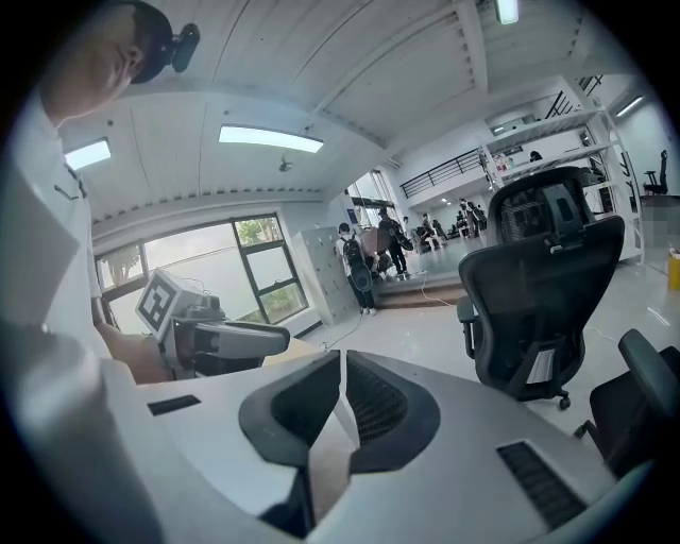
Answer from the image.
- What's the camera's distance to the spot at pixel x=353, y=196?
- 475.6 centimetres
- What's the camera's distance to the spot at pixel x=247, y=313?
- 251.6 centimetres
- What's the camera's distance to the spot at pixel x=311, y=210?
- 347.2 centimetres
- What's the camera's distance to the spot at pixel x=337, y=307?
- 291.9 centimetres
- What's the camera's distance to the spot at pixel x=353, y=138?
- 208.6 centimetres
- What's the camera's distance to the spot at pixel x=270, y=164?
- 204.3 centimetres
